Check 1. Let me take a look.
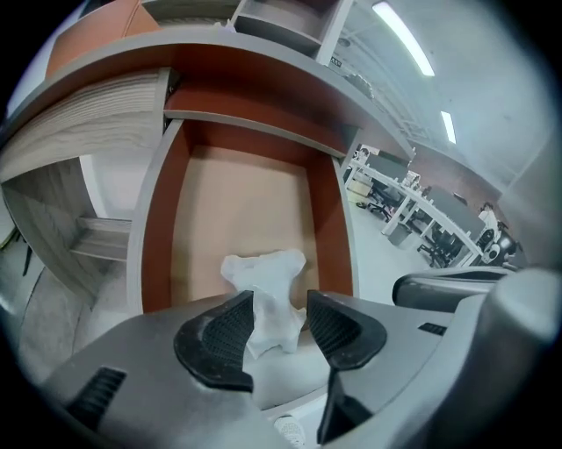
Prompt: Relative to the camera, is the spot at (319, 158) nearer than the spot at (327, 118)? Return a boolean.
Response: false

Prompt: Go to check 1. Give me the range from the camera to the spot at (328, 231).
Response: About 6.1 inches from the camera.

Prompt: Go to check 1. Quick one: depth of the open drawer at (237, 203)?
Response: Looks like 5.8 inches.

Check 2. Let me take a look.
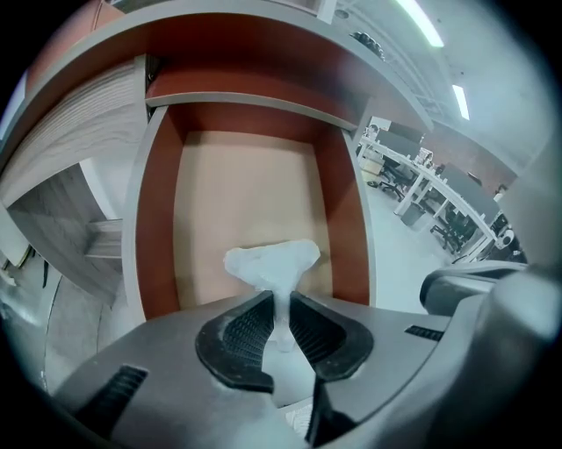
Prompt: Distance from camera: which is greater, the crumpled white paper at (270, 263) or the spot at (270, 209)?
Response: the spot at (270, 209)

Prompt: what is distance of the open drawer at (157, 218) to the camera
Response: It's 3.2 inches away.

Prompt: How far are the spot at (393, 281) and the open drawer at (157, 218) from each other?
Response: roughly 52.6 inches

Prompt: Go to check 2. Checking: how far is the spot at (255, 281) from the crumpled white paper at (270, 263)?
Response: About 0.8 inches, straight-line.

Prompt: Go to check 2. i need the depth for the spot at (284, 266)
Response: 4.4 inches or so.

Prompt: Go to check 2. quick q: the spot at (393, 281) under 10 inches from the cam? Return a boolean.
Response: false

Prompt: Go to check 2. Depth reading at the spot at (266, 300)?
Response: It's roughly 3.7 inches from the lens.

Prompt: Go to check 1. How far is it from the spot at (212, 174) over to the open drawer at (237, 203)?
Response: Approximately 1.9 inches.

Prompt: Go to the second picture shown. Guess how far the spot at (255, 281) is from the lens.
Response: The spot at (255, 281) sits about 4.3 inches away.

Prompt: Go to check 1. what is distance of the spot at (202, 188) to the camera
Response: It's 5.3 inches away.

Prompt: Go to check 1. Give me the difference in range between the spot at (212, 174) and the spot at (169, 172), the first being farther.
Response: I'd say 2.1 inches.

